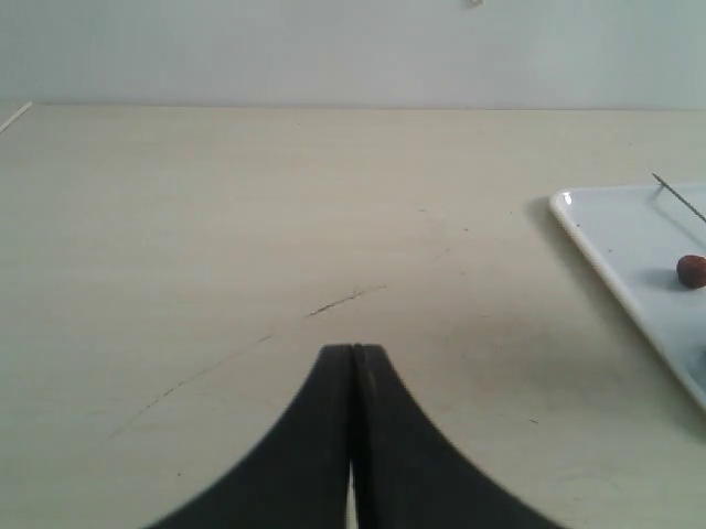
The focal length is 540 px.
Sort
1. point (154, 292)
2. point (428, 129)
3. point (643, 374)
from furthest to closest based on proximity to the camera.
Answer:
point (428, 129), point (154, 292), point (643, 374)

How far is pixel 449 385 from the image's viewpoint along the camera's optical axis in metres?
0.326

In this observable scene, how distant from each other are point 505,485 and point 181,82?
21.87 inches

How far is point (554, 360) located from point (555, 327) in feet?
0.101

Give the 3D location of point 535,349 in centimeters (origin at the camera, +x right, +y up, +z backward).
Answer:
(11.8, -7.1, -35.0)

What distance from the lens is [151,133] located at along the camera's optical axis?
603 mm

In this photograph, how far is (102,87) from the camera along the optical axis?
0.646 metres

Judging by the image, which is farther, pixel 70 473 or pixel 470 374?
pixel 470 374

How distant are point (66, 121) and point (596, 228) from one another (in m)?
0.568

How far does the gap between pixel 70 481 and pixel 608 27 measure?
656mm

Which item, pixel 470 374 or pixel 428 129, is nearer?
pixel 470 374

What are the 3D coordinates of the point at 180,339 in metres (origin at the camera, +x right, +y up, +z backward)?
(-0.110, -0.065, -0.351)

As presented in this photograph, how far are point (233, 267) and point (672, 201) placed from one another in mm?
397

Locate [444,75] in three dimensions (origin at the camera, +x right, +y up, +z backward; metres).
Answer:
(0.110, 0.195, -0.648)

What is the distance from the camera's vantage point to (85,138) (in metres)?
0.589

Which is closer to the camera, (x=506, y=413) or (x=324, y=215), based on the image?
(x=506, y=413)

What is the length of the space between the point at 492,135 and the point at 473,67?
8.9 centimetres

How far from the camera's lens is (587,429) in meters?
0.303

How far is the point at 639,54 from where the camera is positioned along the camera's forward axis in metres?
0.638

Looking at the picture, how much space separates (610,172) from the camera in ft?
1.800

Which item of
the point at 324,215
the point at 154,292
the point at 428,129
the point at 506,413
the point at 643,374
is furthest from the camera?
the point at 428,129

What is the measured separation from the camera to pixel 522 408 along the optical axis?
1.029ft

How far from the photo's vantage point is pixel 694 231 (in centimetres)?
46.2
